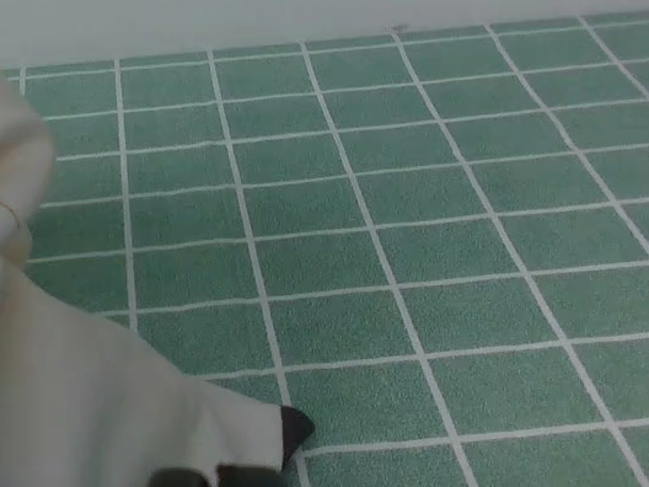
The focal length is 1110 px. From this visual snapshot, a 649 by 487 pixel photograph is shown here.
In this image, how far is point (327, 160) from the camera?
1.634ft

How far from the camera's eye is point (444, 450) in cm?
35.0

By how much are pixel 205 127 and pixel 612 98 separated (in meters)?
0.189

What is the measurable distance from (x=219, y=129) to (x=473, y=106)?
11.9 centimetres

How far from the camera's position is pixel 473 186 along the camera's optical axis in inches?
18.78

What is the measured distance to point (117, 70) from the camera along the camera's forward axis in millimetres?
577

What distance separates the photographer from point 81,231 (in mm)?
452

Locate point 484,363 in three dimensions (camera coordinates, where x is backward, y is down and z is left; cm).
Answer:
(-38.5, 4.0, -5.3)

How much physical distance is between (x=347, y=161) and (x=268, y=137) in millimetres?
43

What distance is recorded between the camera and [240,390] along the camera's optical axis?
1.219ft

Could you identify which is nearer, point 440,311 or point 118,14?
point 440,311

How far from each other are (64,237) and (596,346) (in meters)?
0.208

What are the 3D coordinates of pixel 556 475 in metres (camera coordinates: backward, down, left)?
(-0.344, 0.069, -0.068)

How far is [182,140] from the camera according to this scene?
20.19 inches

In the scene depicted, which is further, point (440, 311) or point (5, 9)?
point (5, 9)

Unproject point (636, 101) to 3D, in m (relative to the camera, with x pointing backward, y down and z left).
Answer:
(-0.538, -0.065, -0.141)

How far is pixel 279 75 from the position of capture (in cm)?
56.9

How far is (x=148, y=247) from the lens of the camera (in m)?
0.441

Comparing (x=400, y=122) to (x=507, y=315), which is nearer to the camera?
(x=507, y=315)

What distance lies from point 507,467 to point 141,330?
13.6 cm

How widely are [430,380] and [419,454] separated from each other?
35 millimetres
